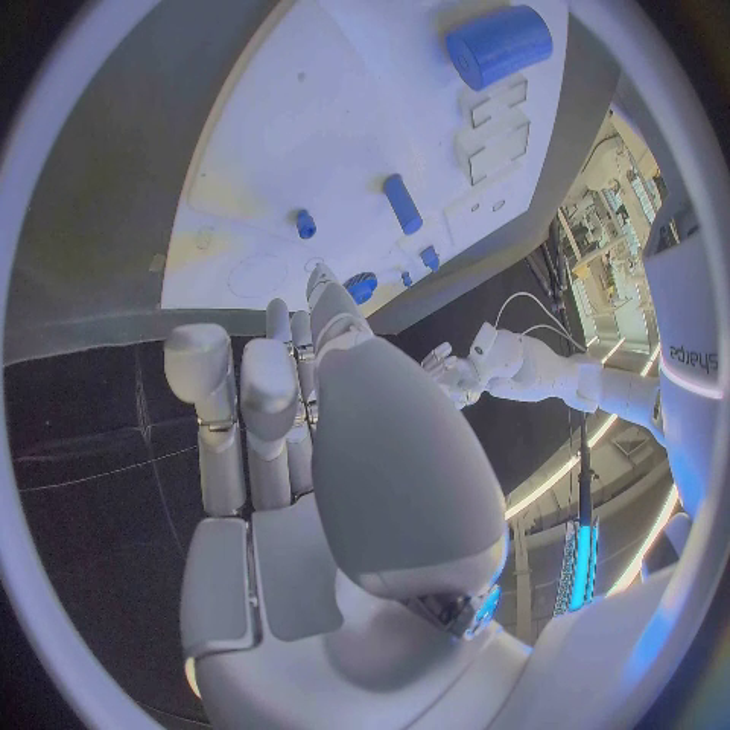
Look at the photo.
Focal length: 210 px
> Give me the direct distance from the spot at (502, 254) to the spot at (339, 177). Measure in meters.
Approximately 0.538 m
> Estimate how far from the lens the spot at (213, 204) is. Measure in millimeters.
Approximately 101 mm
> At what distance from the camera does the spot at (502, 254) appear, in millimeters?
Approximately 454 mm
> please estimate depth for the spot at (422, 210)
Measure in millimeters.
Approximately 201 mm
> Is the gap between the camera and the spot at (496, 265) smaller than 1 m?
Yes
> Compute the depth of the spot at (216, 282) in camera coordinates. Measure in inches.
Approximately 6.9 in
